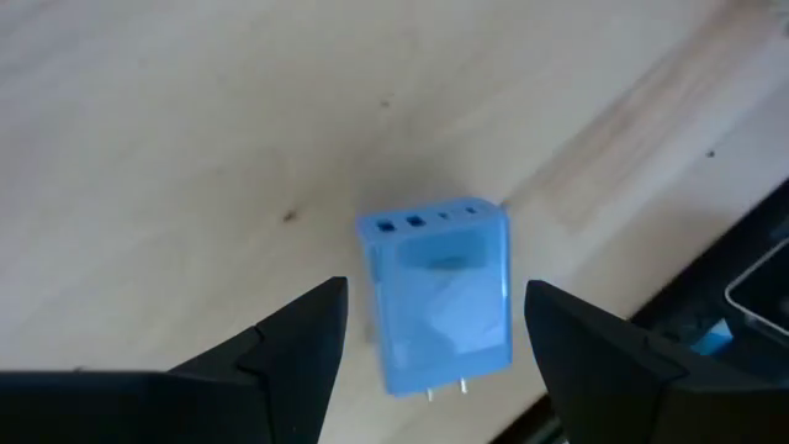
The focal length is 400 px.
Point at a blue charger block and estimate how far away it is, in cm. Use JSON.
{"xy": [437, 246], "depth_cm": 11.4}
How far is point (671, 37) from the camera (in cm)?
14.2
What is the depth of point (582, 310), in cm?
8.4
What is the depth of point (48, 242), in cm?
11.4
